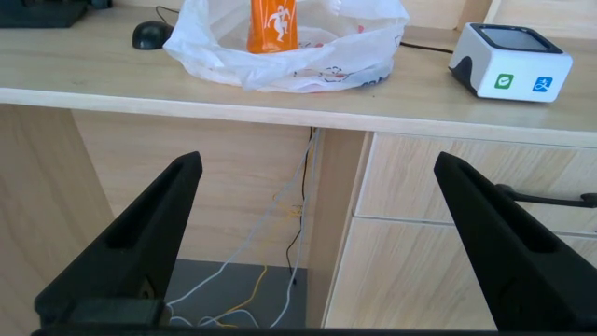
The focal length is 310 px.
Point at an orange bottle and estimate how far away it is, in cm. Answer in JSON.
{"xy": [272, 31], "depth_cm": 36.9}
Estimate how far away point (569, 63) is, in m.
0.344
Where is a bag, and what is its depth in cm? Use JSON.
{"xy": [367, 42], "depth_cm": 36.2}
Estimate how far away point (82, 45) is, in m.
0.455
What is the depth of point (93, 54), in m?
0.427
